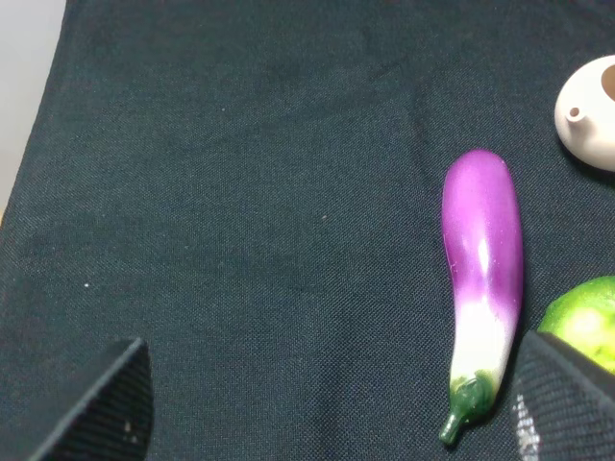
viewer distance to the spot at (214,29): 0.53 metres
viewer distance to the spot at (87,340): 0.38 metres
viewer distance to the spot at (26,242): 0.42 metres
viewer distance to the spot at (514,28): 0.52 metres
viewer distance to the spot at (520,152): 0.45 metres
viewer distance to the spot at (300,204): 0.43 metres
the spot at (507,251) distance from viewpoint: 0.36 metres
